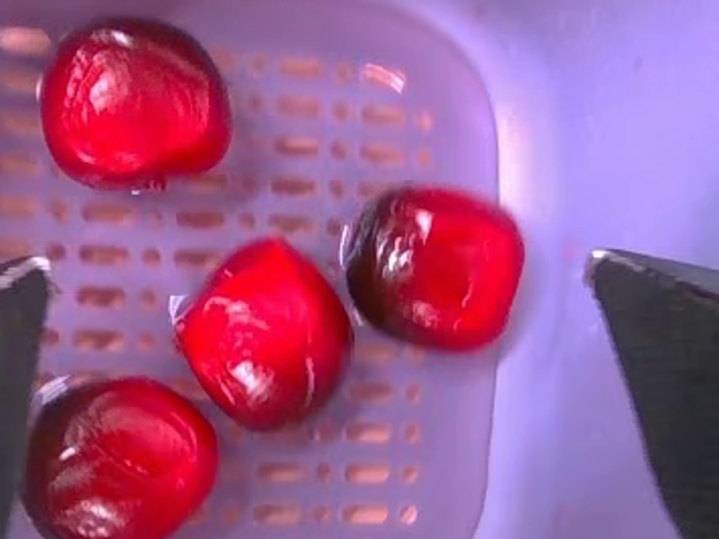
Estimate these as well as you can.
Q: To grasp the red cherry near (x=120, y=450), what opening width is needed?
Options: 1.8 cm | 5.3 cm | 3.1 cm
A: 3.1 cm
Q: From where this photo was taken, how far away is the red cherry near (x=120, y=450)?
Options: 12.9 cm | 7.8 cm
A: 12.9 cm
